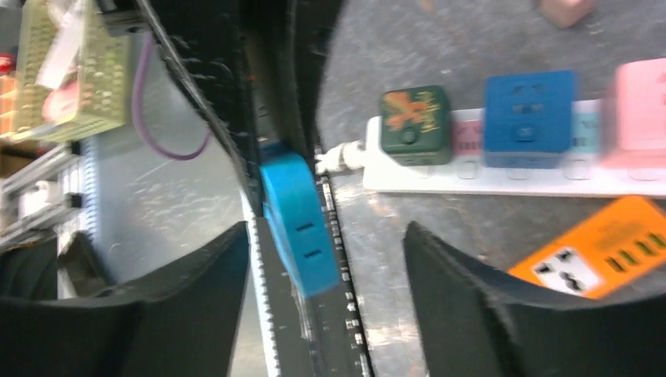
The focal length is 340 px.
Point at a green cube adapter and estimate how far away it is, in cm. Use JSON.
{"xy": [415, 115], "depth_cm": 28.0}
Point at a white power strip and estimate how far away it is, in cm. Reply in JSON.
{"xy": [479, 179], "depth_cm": 30.6}
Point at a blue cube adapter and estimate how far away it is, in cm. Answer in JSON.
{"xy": [528, 110], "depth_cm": 24.3}
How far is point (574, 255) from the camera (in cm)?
26.6
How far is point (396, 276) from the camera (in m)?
0.358
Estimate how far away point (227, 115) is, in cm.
11.1
